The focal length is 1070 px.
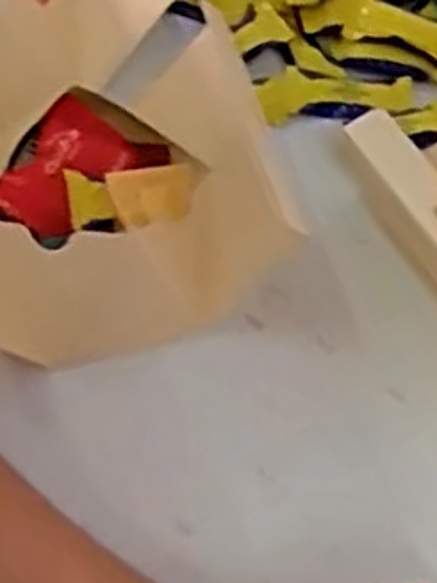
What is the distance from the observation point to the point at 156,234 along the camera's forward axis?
0.437m

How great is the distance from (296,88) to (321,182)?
64 millimetres

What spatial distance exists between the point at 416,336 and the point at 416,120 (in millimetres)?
116

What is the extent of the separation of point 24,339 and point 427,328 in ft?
0.595

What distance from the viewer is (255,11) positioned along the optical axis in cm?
55.7

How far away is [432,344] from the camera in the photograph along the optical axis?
0.488m

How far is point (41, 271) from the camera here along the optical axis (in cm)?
44.4

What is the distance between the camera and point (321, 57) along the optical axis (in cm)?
55.8

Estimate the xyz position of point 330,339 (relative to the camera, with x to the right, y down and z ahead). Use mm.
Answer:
(51, 22, 491)

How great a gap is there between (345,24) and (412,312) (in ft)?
0.551

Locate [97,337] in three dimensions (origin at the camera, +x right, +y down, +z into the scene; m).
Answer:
(-0.051, 0.020, 0.453)

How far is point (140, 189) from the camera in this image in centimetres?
44.1

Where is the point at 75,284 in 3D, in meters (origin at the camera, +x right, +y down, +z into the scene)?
(-0.059, -0.003, 0.444)

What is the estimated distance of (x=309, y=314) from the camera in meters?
0.492

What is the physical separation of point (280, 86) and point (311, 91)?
17mm

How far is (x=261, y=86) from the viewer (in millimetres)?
536

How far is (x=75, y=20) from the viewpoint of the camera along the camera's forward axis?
0.509 metres
